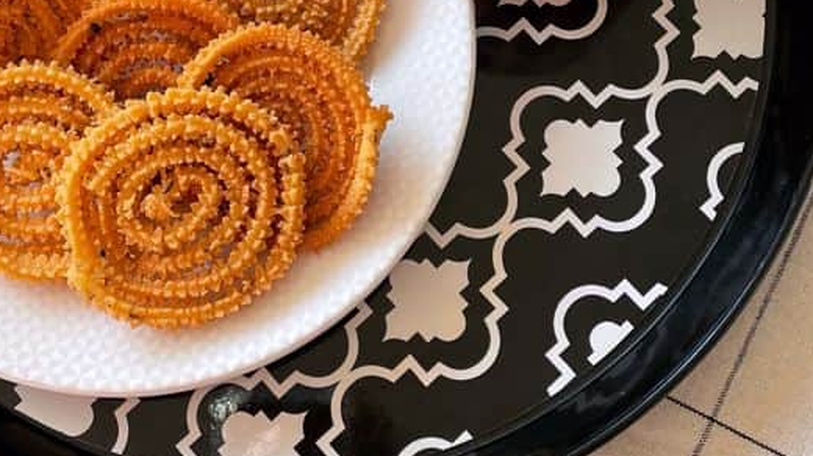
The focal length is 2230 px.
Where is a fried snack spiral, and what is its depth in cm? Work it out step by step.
Location: (182, 206)
Edge pixels: (69, 278), (291, 141)
Size in pixels = √((291 − 69)² + (278 − 141)²) = 261 px
Physical size ≈ 7.1 cm
Distance = focal length × physical size / size in pixels = 2230 × 7.1 / 261 = 60.7 cm
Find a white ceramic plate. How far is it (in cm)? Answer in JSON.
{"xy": [57, 319], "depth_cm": 61.7}
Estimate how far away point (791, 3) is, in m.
0.680
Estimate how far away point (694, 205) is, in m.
0.659
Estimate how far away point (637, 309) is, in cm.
64.9
